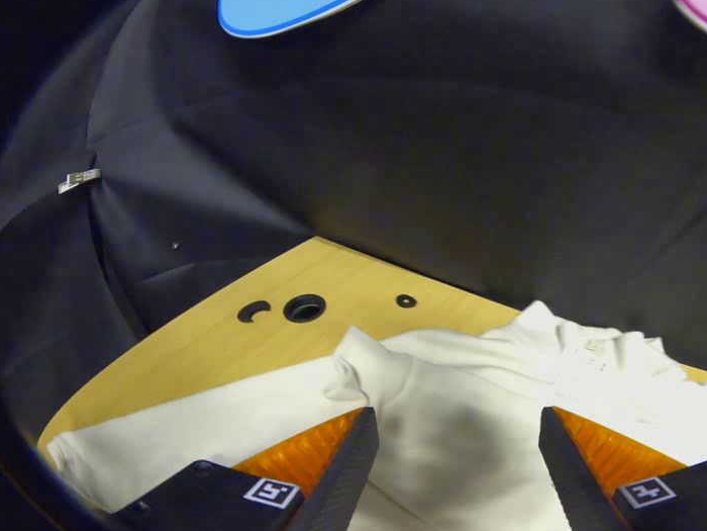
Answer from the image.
Question: The pale garment at pixel <450, 471> vs pixel <310, 71>: is the first one nearer the camera?
Answer: Yes

Question: Pixel <600, 226> is less than 400 mm from camera, true?
Answer: Yes

Question: Which is farther out, pixel <311, 347> or pixel <603, 193>?
Answer: Pixel <311, 347>

Question: depth from camera for pixel <621, 490>
Answer: 43 mm

Question: What is the distance between the camera and pixel <571, 390>?
Answer: 219 mm

Question: the depth at pixel <357, 82>?
Answer: 233 mm

